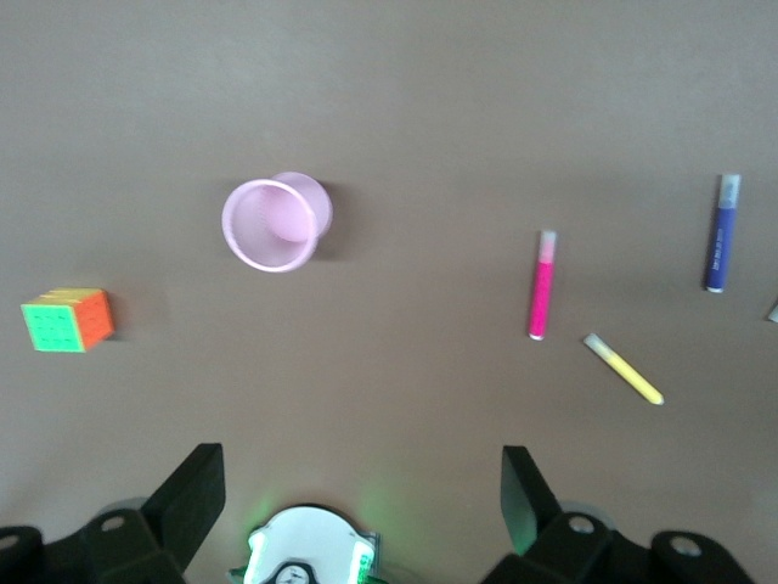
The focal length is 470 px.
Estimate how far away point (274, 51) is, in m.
0.487
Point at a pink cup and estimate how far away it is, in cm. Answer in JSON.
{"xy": [276, 218], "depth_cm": 54.4}
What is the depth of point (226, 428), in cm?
65.9
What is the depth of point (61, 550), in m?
0.103
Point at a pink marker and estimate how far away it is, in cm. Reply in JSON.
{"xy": [543, 273], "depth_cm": 54.1}
